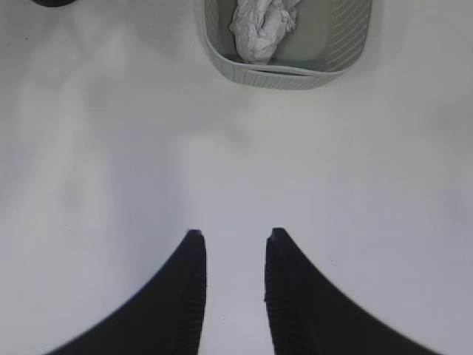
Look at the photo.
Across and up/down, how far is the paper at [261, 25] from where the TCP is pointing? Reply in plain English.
Jog 34 millimeters to the right and 47 millimeters up.
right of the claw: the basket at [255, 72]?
Yes.
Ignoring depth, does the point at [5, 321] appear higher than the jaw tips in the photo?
No.
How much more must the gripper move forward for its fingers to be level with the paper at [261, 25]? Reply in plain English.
304 millimeters ahead.
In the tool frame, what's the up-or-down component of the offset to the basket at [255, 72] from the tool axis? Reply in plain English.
Roughly 12 millimeters up.
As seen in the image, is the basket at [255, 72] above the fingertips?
Yes.
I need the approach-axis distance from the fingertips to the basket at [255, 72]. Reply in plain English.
240 millimeters along the approach axis.
